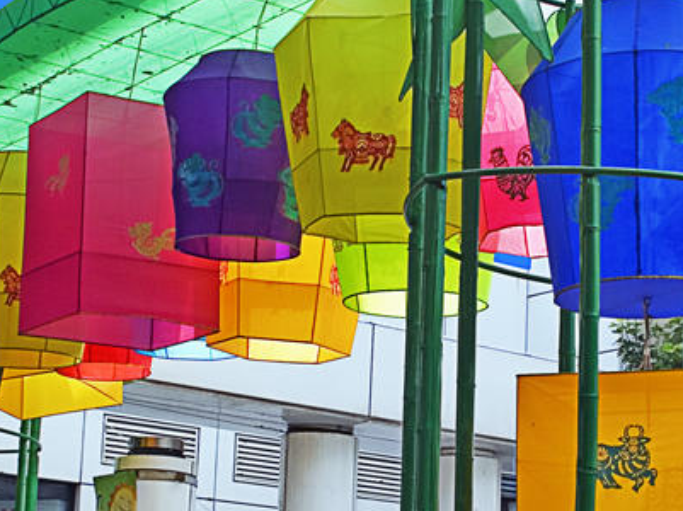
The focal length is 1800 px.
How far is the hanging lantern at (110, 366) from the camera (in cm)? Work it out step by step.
Edges: (61, 368), (148, 377)
Physical span ≈ 31.9 cm
Apparent span = √((148 - 61)² + (377 - 368)²) = 87 px
Depth = focal length × physical span / apparent span = 1800 × 31.9 / 87 = 660.0 cm
